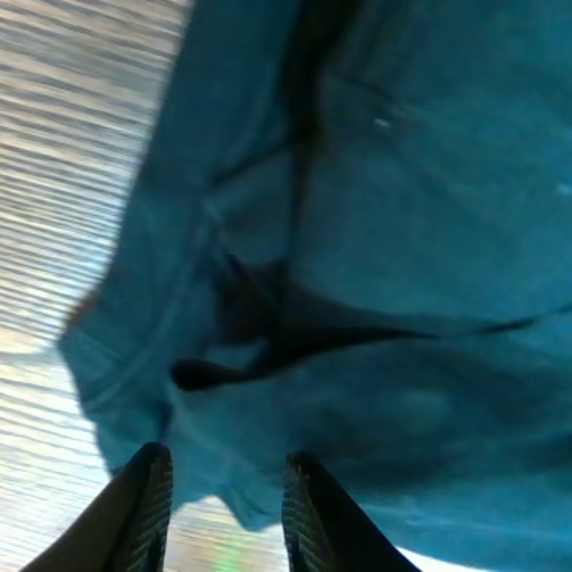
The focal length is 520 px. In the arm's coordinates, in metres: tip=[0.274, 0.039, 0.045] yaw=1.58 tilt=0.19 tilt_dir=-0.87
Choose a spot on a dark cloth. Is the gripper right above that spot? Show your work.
Dark cloth: pixel (417, 294)
Where the gripper would land: (253, 327)
Offset right in the image ≈ 0.036 m
Offset up in the image ≈ 0.019 m
Image right, in the arm's axes = (cos(yaw), sin(yaw)) = (cos(1.58), sin(1.58)) = (-0.009, 1.000)
Image up, in the arm's axes = (-sin(yaw), cos(yaw)) = (-1.000, -0.009)
Move = offset right * image right + offset up * image up = 0.036 * (-0.009, 1.000) + 0.019 * (-1.000, -0.009) = (-0.019, 0.036) m
New position = tip + move = (0.274, 0.039) + (-0.019, 0.036) = (0.255, 0.075) m
Distance to move = sqrt((-0.019)^2 + 0.036^2) = 0.041 m
Lined up (within 0.02 m)? 0.041 >= 0.02, so no
